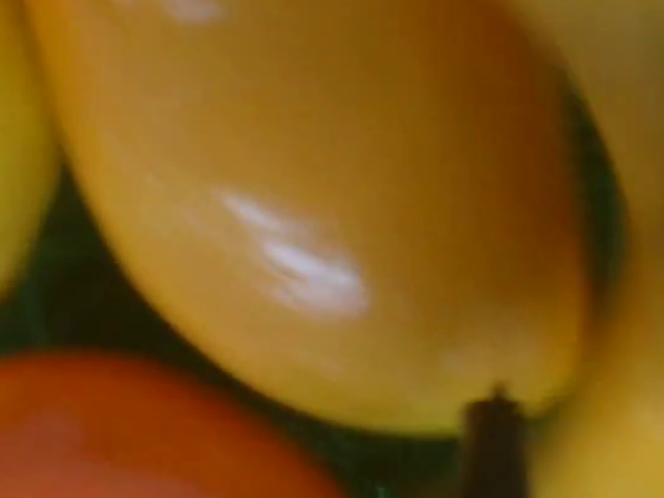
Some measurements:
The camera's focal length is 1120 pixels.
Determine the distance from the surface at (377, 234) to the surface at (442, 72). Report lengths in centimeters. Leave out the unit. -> 2.0
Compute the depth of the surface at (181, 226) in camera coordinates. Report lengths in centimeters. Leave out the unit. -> 13.3
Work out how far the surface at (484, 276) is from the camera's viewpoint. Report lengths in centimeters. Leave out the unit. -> 13.3
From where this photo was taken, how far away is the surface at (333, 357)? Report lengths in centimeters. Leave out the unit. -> 13.6
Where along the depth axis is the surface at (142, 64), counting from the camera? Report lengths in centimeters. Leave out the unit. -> 12.8
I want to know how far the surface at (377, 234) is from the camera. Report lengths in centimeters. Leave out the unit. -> 12.9
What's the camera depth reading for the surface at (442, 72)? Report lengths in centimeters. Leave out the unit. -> 12.7
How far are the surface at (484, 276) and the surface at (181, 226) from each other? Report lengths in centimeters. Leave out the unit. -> 3.6
